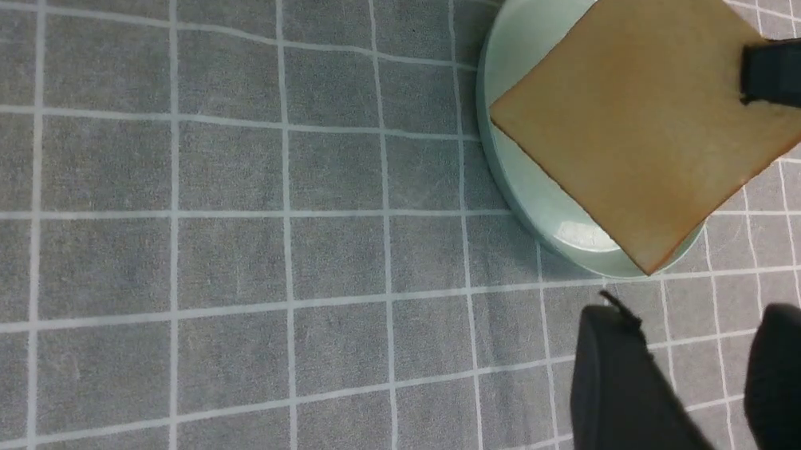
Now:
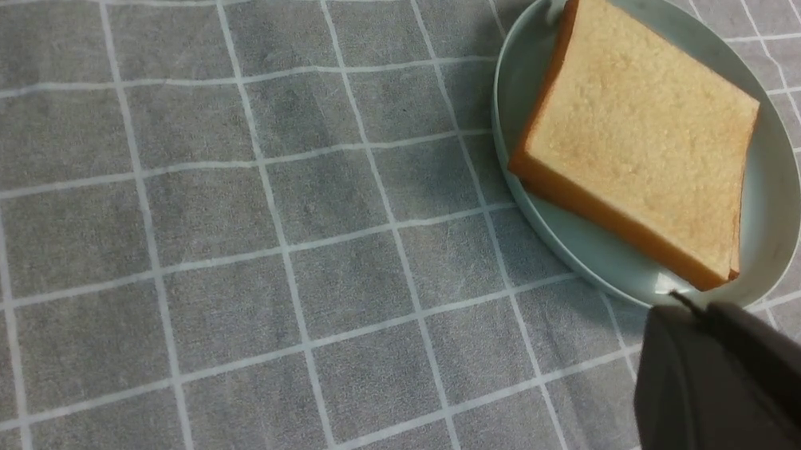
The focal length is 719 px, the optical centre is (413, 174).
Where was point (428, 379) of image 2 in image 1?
[379, 268]
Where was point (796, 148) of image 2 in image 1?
hidden
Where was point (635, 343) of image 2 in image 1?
[550, 281]
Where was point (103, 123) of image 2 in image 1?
out of view
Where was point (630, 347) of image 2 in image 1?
[546, 283]
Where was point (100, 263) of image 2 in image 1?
[126, 95]
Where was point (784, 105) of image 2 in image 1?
hidden
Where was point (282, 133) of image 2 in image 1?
[303, 21]
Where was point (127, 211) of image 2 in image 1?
[157, 55]
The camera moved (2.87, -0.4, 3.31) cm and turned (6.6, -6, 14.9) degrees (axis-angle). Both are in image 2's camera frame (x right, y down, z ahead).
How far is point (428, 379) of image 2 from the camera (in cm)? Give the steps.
Match in image 1: (379, 268)
Lens distortion: small
Without the rotation = (379, 268) rotated by (-6.6, 6, -14.9) degrees = (491, 349)
Shift in x = 491 - 428 = 63 px
Pixels from centre = 491 - 413 = 78 px
Depth = (focal length * move right - pixels from centre * move ahead) / shift = (719 * 2.87 - 78 * 3.31) / 63 = (2063.53 - 258.18) / 63 = 1805.35 / 63 = 28.7 cm
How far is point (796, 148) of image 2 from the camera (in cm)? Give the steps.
Match in image 1: hidden, so can't triangulate
Estimated depth ≈ 45.7 cm
